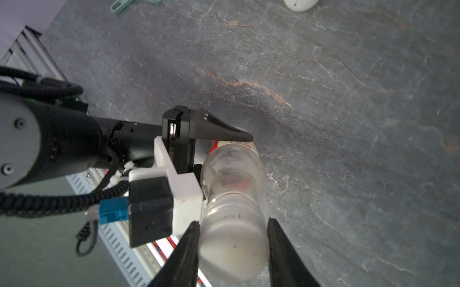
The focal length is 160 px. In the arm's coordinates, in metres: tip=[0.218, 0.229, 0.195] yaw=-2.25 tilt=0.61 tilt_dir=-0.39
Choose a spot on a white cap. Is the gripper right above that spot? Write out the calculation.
White cap: pixel (233, 251)
Where the gripper would land: (232, 231)
Offset right in the picture ≈ 0.004 m
Offset up in the picture ≈ -0.005 m
Picture right, in the arm's axes = (cos(yaw), sin(yaw)) = (cos(-2.25), sin(-2.25)) = (-0.628, -0.778)
Picture up, in the arm's axes = (-sin(yaw), cos(yaw)) = (0.778, -0.628)
Move = offset right · picture right + offset up · picture up = 0.004 · (-0.628, -0.778) + (-0.005) · (0.778, -0.628) = (-0.006, 0.000) m
Goal = tip + move = (0.218, 0.229) + (-0.006, 0.000) = (0.212, 0.229) m
Distance to move = √((-0.006)² + 0.000²) = 0.006 m
Lined up (within 0.02 m)? 0.006 < 0.02, so yes
